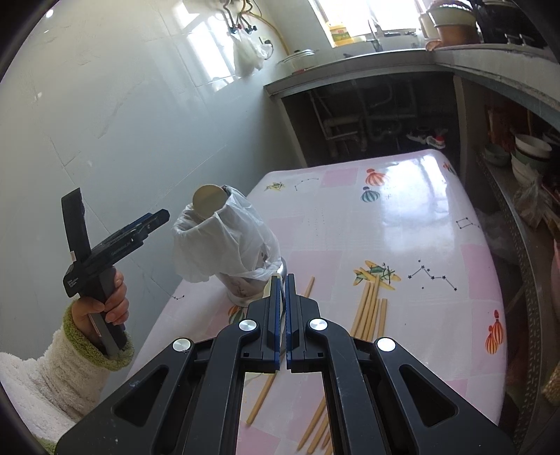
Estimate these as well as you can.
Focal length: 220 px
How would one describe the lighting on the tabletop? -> The tabletop is brightly lit, with glare reflecting off its glossy surface.
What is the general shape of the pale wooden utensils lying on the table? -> Long and thin
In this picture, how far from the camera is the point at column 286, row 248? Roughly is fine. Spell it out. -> sixteen inches
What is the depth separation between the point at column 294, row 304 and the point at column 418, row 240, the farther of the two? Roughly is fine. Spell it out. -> eight inches
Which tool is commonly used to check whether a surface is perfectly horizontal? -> A spirit level
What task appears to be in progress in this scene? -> Handling or sorting kitchen utensils
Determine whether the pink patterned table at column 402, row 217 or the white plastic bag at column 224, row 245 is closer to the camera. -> the white plastic bag
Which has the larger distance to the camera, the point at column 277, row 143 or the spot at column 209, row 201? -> the point at column 277, row 143
